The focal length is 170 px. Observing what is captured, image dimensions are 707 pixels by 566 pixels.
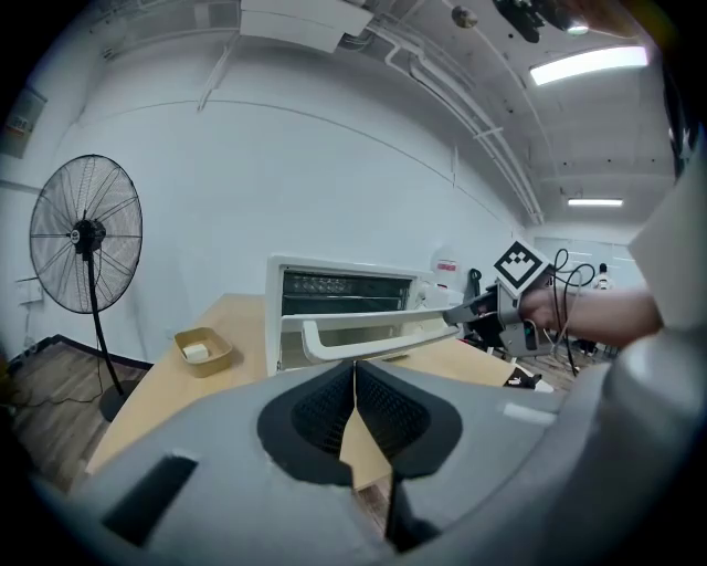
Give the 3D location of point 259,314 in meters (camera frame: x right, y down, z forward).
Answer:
(-0.402, 0.147, 0.649)

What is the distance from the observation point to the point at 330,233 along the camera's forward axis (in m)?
1.196

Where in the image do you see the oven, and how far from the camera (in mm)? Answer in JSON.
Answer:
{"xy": [347, 293], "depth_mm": 382}

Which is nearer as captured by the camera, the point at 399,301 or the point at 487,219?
the point at 399,301

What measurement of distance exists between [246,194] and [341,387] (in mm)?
1241

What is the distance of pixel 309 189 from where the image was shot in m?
1.084

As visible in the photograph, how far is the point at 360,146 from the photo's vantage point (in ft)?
3.917

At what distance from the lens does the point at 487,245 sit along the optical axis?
2.232 meters

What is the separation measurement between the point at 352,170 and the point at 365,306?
1.230 m

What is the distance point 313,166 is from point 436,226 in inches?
54.12

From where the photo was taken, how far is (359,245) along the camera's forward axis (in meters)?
1.312

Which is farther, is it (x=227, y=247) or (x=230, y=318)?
(x=227, y=247)

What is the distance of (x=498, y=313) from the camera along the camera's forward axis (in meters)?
0.186

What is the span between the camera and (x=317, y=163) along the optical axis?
3.525 ft

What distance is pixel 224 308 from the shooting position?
63.9 cm

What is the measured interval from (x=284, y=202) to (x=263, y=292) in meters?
0.625

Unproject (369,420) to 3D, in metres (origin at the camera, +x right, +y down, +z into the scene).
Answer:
(0.010, 0.087, 0.085)
